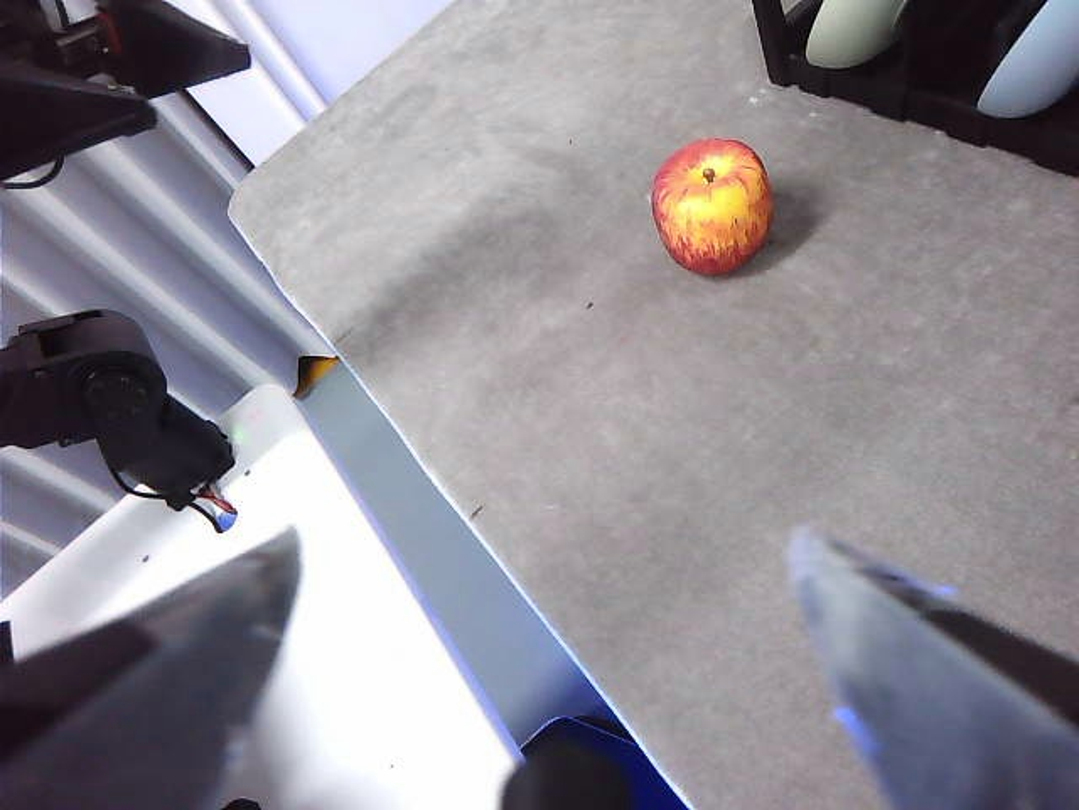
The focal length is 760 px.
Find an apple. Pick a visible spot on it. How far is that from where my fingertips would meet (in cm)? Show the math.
Where the fingertips would meet: pixel (552, 549), depth ≈ 13.4 cm
Apple: pixel (712, 203), depth ≈ 42.8 cm
Forward = object depth − fingertip depth = 42.8 − 13.4 = 29.4 cm
Right of the fingertips ≈ 9.0 cm
Down from the fingertips ≈ -13.8 cm
Total distance = √(forward² + right² + down²) = √(29.4² + 9.0² + (-13.8)²) = 33.7 cm
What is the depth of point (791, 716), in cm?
33.0
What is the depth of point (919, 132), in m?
0.470
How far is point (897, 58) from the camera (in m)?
0.476
